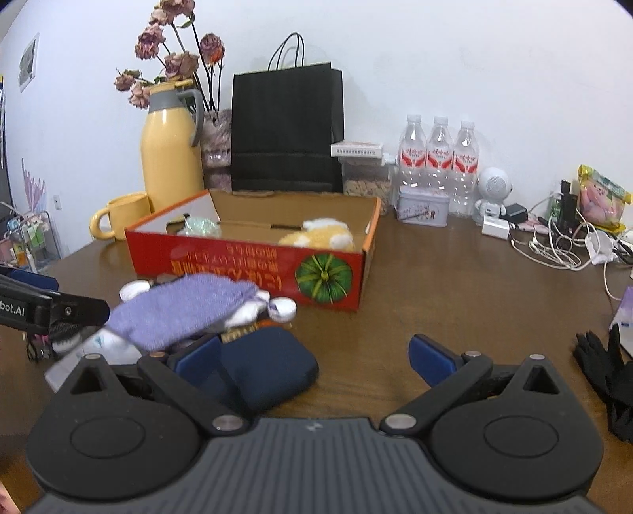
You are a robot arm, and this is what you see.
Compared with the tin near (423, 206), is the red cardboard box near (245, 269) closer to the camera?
yes
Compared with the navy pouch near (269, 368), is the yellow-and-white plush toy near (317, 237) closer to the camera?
no
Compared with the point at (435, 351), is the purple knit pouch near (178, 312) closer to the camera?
no
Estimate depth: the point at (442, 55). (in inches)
20.0
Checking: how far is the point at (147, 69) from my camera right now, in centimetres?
71.9
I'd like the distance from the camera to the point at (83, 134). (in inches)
36.3
